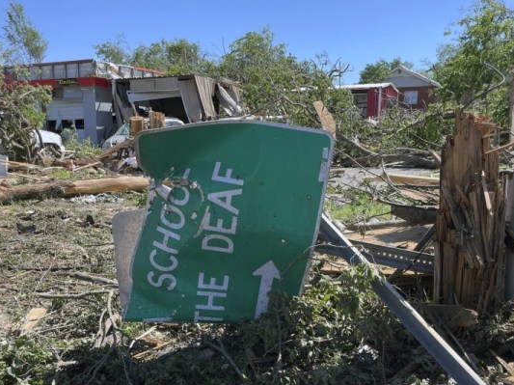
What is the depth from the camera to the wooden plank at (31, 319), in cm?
504.5
